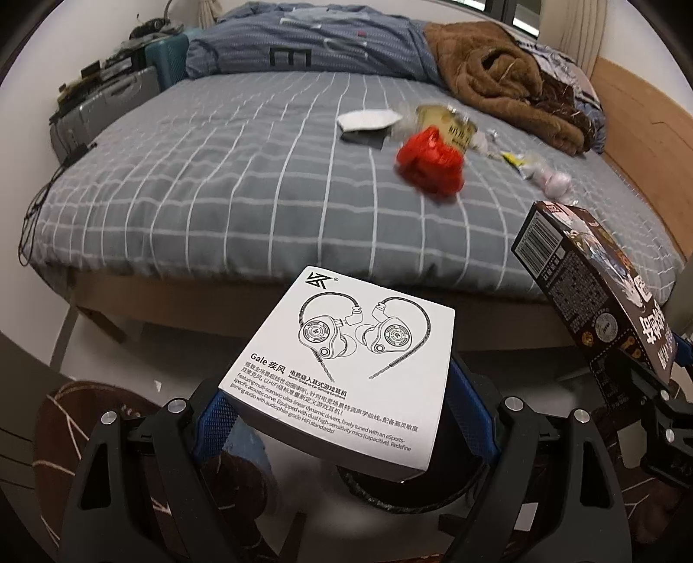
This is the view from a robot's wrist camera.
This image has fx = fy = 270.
distance camera point [208, 413]
(Unit: cm) Answer in a sentence. The camera sees point [208, 413] at a depth of 6.9 cm.
distance camera point [495, 158]
(Unit: cm) Answer in a sentence. The camera sees point [495, 158] at a depth of 36.8 cm.
distance camera point [498, 416]
(Unit: cm) Answer in a sentence. The camera sees point [498, 416] at a depth of 6.6 cm.
distance camera point [159, 174]
(Unit: cm) Answer in a sentence. The camera sees point [159, 174] at a depth of 25.8 cm.
distance camera point [316, 488]
(Unit: cm) Answer in a sentence. The camera sees point [316, 488] at a depth of 49.2 cm.
distance camera point [331, 410]
(Unit: cm) Answer in a sentence. The camera sees point [331, 410] at a depth of 7.5 cm.
